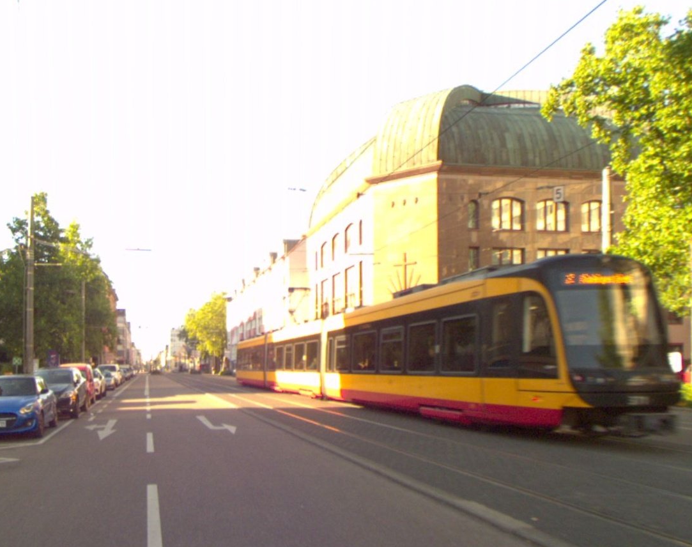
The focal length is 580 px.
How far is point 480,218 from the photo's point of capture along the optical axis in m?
48.7

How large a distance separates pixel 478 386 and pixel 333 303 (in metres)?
46.1

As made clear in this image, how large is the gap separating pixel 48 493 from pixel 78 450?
14.1 feet

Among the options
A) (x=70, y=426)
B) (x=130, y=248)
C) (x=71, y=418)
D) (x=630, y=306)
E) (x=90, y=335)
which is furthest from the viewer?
(x=90, y=335)

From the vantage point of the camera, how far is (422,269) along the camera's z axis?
4683cm

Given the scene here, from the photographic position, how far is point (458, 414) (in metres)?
13.4

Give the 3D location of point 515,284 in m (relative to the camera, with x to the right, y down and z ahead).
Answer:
(2.88, 0.29, 11.91)

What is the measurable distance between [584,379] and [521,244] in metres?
40.2

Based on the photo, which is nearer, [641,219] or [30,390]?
[30,390]

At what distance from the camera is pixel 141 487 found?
728 cm

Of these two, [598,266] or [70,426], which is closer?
[598,266]

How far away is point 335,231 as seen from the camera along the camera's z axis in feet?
192

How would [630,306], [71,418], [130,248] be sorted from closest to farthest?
[630,306]
[71,418]
[130,248]

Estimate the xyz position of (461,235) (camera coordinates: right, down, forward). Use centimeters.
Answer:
(763, -246, 4764)

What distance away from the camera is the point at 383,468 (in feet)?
29.1

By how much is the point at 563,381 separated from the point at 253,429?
684 centimetres

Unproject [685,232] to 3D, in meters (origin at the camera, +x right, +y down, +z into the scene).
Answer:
(11.64, -1.13, 25.60)

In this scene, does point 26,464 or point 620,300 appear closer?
point 26,464

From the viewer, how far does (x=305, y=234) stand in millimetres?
66809

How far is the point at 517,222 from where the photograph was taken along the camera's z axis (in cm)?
4987

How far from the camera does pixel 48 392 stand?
13.8m

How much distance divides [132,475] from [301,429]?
5.86 metres

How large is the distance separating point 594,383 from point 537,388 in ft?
3.42
